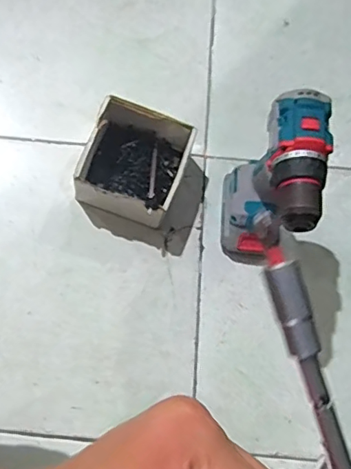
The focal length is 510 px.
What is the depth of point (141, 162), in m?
0.66
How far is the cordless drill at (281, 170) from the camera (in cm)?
60.7
